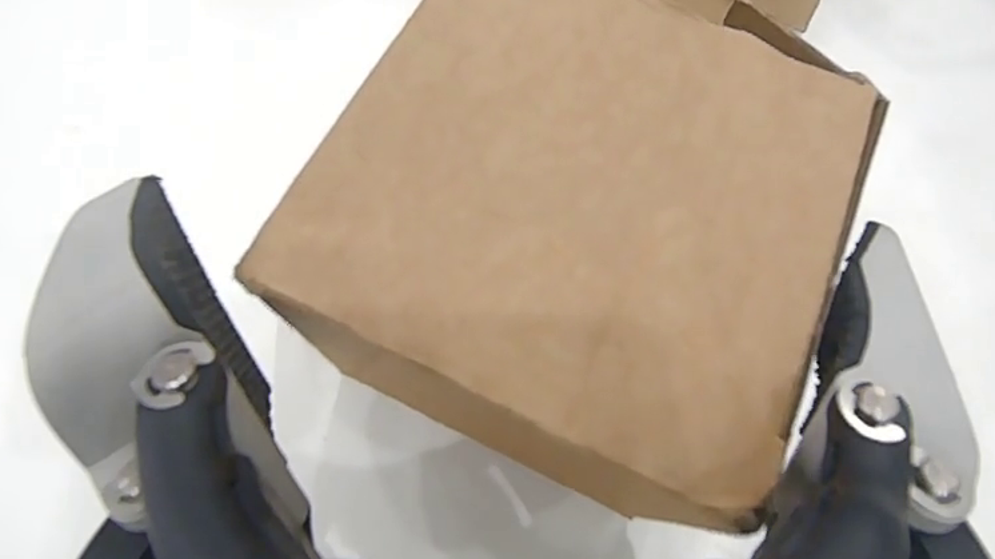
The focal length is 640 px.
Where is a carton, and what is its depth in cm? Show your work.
Location: (575, 234)
Edge pixels: (375, 71), (828, 297)
Span in pixels = √((828 − 375)² + (297 − 71)²) = 506 px
Real span ≈ 8.1 cm
Depth = focal length × real span / span in pixels = 640 × 8.1 / 506 = 10.2 cm
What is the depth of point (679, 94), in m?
0.109
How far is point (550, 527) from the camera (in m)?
0.151
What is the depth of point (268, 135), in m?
0.188
